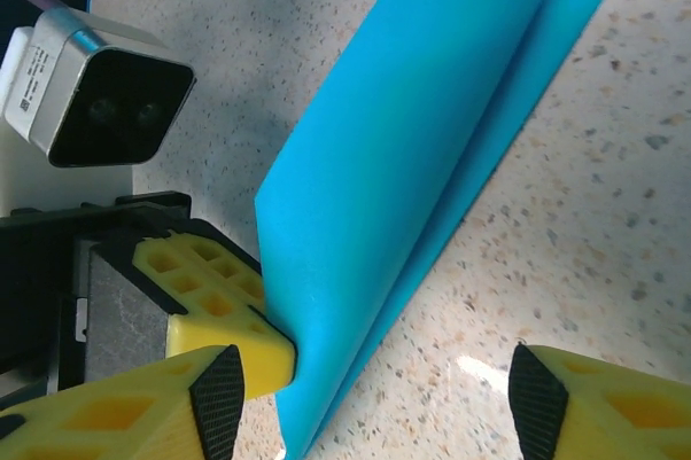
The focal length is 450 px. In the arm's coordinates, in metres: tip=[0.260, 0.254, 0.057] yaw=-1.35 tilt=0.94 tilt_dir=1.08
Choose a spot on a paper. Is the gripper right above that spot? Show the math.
Paper: at (448, 65)
Where the gripper would land: (500, 335)
Gap right in the image ≈ 0.006 m (measured in the arm's xy plane; from this camera angle, the point appears left of the landing spot)
Gap up in the image ≈ 0.069 m
Image right, in the arm's axes = (cos(yaw), sin(yaw)) = (cos(-1.35), sin(-1.35)) = (0.219, -0.976)
Image up, in the arm's axes = (-sin(yaw), cos(yaw)) = (0.976, 0.219)
Move = gap right × image right + gap up × image up = 0.006 × (0.219, -0.976) + 0.069 × (0.976, 0.219) = (0.069, 0.009) m
Goal = tip + move = (0.260, 0.254) + (0.069, 0.009) = (0.329, 0.263) m
Distance to move = √(0.069² + 0.009²) = 0.070 m
Lined up (within 0.02 m)? 0.070 ≥ 0.02, so no
